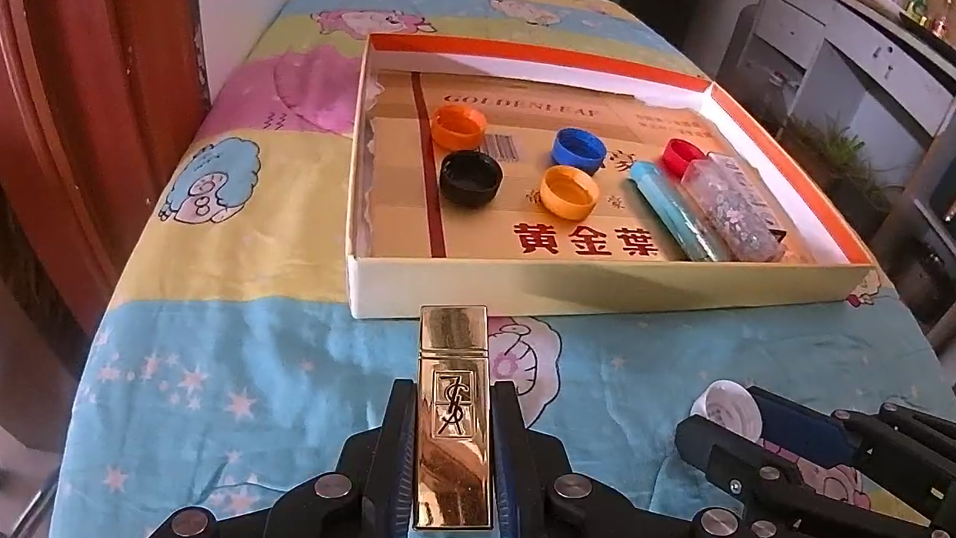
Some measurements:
1. If the photo were flipped upside down, which of the orange cap at [566, 190] or the gold lighter would end up nearer the bottom edge?
the orange cap
2. If the lens is focused on the gold lighter, should I tell the photographer to turn the focus nearer or farther to sharpen the orange cap at [566, 190]?
farther
3. For an observer way out past the gold lighter and the orange cap at [566, 190], facing the camera, which would be the foreground object, the orange cap at [566, 190] or the gold lighter?
the orange cap
